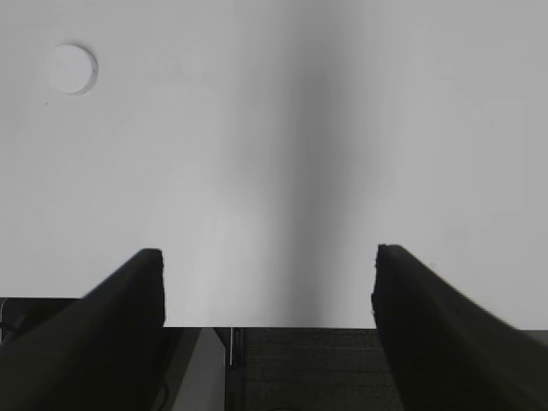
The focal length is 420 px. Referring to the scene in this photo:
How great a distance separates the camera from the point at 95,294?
0.09m

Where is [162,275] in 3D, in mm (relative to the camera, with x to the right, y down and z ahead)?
(-32, 24, 118)

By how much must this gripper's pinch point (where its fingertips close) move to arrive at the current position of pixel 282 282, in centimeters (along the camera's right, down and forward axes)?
(0.7, 5.4, 23.8)

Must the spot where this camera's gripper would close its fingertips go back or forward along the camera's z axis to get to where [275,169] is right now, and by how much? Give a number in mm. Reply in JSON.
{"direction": "forward", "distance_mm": 231}

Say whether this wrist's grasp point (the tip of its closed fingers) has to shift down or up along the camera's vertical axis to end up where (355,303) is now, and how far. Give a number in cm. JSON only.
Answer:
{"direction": "down", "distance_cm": 7.2}

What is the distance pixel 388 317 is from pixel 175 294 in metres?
0.28

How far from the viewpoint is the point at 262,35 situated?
343mm

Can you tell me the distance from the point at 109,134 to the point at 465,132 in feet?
0.97

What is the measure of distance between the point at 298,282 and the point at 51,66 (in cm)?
26.9

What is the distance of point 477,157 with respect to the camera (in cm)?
35.2

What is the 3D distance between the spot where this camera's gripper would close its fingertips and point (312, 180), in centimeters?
23.6

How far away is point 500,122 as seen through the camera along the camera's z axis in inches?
13.77

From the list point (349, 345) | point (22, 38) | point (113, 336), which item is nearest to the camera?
point (113, 336)

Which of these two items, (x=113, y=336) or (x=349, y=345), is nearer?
(x=113, y=336)

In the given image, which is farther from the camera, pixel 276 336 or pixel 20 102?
pixel 276 336

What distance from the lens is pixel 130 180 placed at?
35.2 centimetres

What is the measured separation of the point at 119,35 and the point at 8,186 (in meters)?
0.15

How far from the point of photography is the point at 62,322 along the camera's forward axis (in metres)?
0.08

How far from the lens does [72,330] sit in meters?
0.08

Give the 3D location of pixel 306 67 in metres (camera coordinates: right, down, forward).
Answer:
(0.025, -0.101, 0.346)

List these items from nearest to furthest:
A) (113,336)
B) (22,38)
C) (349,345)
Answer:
(113,336)
(22,38)
(349,345)

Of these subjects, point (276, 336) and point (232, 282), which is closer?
point (232, 282)

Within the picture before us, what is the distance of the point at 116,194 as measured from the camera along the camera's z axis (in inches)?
13.88

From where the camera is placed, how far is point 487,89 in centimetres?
34.8

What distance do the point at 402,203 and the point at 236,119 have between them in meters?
0.15

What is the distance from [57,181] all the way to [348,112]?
24.8 cm

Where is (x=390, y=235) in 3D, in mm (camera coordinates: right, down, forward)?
(97, 39, 357)
